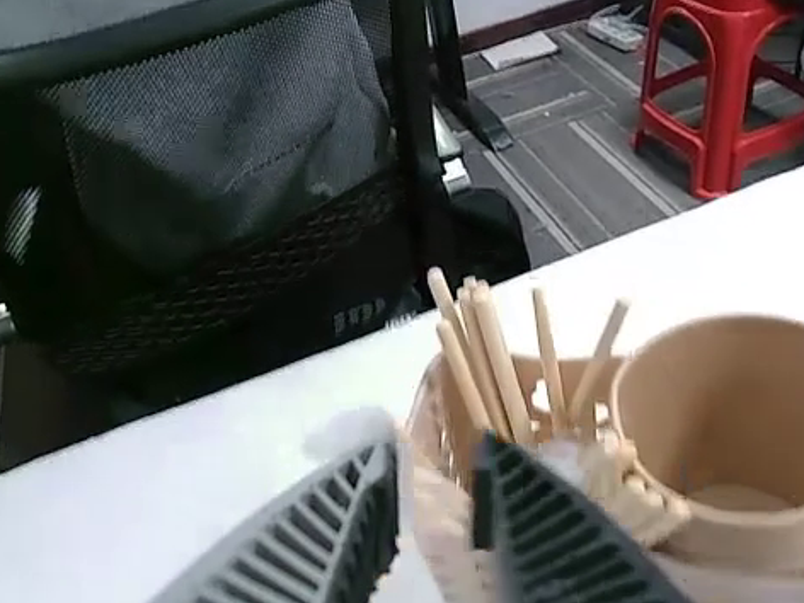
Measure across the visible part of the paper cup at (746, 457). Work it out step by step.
Physical size ≈ 7.7 cm
Edge pixels: (732, 567), (765, 318)
Apparent size = sqrt((765 - 732)^2 + (567 - 318)^2) = 251 px
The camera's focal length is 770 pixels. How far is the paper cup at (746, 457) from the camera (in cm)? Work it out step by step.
Distance = focal length * physical size / apparent size = 770 * 7.7 / 251 = 23.6 cm
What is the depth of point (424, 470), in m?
0.254
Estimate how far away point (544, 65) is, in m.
2.222
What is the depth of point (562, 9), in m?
2.406
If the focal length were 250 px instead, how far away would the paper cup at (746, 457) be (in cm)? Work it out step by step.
Distance = focal length * physical size / apparent size = 250 * 7.7 / 251 = 7.7 cm
